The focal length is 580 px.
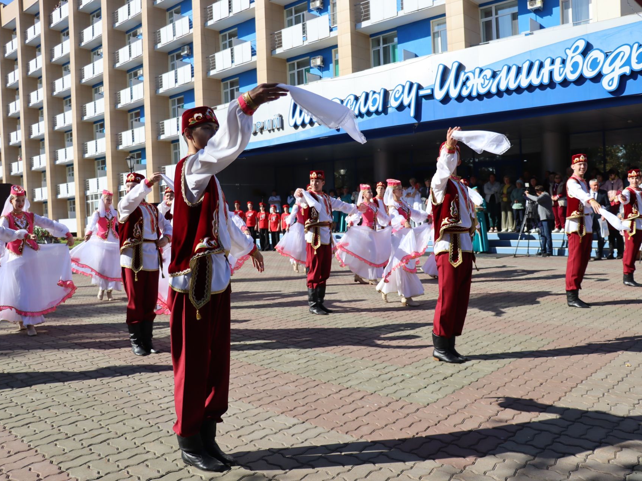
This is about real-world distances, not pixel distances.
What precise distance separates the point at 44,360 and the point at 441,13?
20.5m

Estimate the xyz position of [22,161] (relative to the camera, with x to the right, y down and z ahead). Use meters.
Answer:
(-25.95, -6.88, 51.11)

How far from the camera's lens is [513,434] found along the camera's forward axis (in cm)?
416

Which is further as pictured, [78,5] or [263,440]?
[78,5]

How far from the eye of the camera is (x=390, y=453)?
3.91 meters

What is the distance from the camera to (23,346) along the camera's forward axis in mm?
7688

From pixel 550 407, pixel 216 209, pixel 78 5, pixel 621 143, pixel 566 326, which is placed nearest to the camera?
pixel 216 209

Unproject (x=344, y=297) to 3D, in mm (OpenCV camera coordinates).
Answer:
(446, 1078, 10988)

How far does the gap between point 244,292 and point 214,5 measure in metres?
23.5

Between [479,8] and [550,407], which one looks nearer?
[550,407]

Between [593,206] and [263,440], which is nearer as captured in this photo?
[263,440]

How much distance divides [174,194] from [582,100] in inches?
595

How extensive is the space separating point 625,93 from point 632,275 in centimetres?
659

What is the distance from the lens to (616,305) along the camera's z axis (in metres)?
8.99

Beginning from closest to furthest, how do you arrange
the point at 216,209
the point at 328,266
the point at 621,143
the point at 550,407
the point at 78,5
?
the point at 216,209 → the point at 550,407 → the point at 328,266 → the point at 621,143 → the point at 78,5

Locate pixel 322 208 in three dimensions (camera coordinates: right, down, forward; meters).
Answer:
(0.02, -0.51, 9.31)

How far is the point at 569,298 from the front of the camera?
29.7ft

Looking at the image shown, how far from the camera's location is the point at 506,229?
19.9 meters

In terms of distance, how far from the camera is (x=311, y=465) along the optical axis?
376 centimetres

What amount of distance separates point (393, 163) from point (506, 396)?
2284 cm

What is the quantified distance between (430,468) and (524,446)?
29.6 inches

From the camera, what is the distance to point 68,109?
1840 inches

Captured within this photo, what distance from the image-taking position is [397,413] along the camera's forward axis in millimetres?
4650
